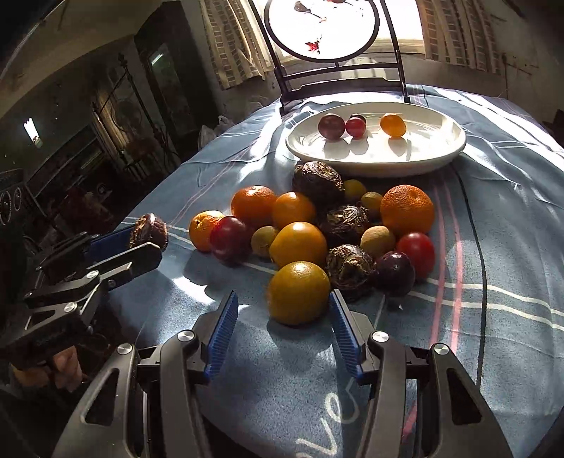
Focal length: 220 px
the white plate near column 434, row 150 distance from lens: 211 mm
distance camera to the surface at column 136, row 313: 166 mm
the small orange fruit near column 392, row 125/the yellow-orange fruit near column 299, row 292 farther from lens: the small orange fruit
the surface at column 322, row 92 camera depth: 506 mm
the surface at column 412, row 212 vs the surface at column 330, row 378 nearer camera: the surface at column 330, row 378
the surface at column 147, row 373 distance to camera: 59 mm
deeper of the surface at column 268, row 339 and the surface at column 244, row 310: the surface at column 244, row 310
